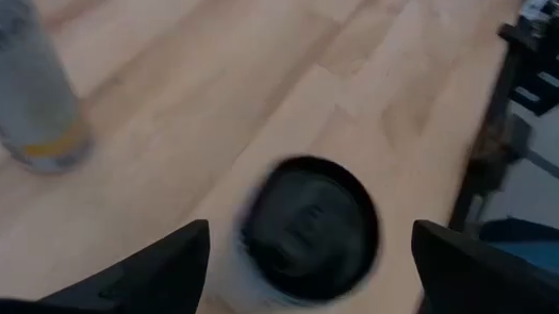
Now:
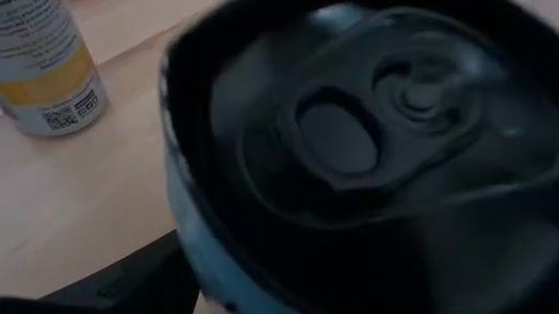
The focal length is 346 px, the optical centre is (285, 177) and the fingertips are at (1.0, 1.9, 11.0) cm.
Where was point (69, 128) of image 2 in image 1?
[68, 166]
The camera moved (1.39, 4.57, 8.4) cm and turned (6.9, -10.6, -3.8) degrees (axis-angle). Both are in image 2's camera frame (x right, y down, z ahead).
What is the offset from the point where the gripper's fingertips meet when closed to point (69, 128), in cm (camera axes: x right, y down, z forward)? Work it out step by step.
Same point in image 1: (68, 166)
Lens distortion: small
Without the rotation = (68, 166) rotated by (-6.9, 10.6, 3.8) degrees = (148, 196)
Parallax in x = 148 - 69 = 79 px
Pixels from centre = 148 - 285 = -137 px
Depth = (focal length · move right - pixels from centre · move ahead) / parallax = (346 · 1.39 - (-137) · 8.4) / 79 = (480.94 - (-1150.8)) / 79 = 1631.74 / 79 = 20.7 cm
Right of the camera ≈ -13.1 cm
Down from the camera ≈ -3.0 cm
Offset = (right, down, depth) - fingertips = (-13.1, -3.0, 20.7) - (1.0, 1.9, 11.0) = (-14.1, -4.9, 9.7) cm
Is that point where the fingertips would close? no
